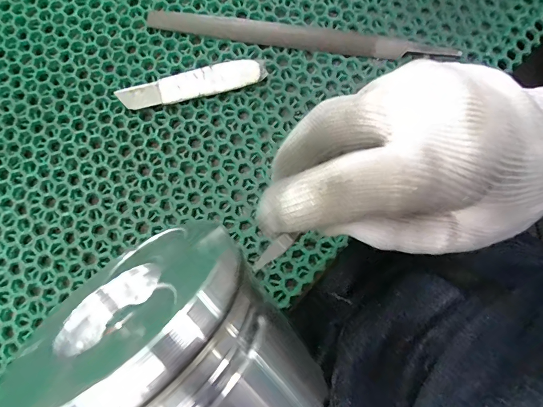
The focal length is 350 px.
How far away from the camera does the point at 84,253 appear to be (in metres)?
0.247

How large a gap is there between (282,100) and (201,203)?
102mm

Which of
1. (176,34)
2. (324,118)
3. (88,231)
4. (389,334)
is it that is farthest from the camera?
(389,334)

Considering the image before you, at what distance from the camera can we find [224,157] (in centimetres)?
26.2

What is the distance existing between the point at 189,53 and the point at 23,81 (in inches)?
5.15

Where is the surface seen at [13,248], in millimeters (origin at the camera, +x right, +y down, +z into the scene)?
(-184, 32, 247)

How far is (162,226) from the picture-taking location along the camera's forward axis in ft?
0.825

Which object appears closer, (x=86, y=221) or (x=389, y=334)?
(x=86, y=221)

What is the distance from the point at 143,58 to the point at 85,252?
6.11 inches

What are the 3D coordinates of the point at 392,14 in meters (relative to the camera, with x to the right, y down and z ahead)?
(0.099, -0.155, 0.287)

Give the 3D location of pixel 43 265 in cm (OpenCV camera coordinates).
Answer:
(-16.1, 4.4, 24.5)

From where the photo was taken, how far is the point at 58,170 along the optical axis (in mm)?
257

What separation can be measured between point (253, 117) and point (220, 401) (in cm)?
19.9

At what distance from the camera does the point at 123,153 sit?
0.262 meters

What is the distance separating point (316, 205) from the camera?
0.387 ft

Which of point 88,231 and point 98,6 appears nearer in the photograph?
point 88,231

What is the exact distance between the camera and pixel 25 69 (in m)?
0.273

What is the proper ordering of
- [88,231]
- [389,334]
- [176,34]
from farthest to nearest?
1. [389,334]
2. [176,34]
3. [88,231]

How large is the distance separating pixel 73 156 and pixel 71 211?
0.137 ft

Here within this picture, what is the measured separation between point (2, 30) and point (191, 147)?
0.605ft

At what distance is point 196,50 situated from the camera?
277 mm

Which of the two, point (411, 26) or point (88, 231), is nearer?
point (88, 231)

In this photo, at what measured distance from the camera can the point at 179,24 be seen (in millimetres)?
280
